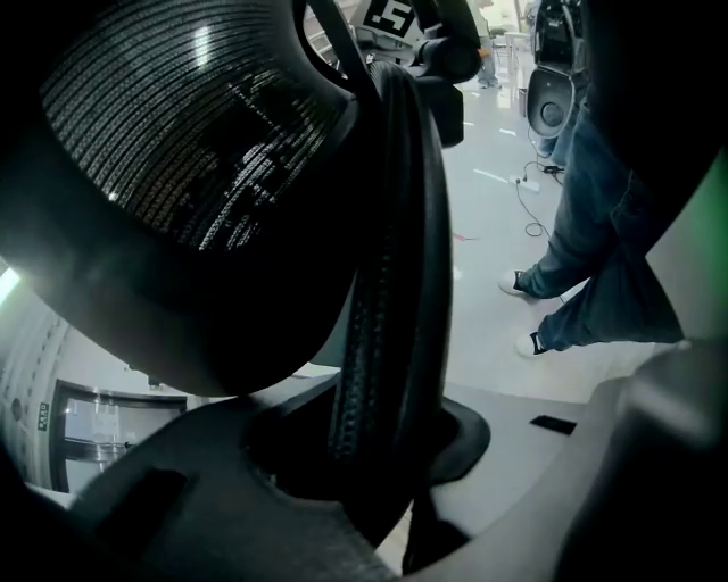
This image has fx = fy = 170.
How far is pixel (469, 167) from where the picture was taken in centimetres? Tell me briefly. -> The estimated depth of pixel (469, 167) from the camera is 111.5 cm.
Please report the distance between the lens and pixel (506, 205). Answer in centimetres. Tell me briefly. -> The depth of pixel (506, 205) is 92.2 cm.
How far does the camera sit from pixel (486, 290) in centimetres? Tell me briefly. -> Measured from the camera, pixel (486, 290) is 82.6 cm away.
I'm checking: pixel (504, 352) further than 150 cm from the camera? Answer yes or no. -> No
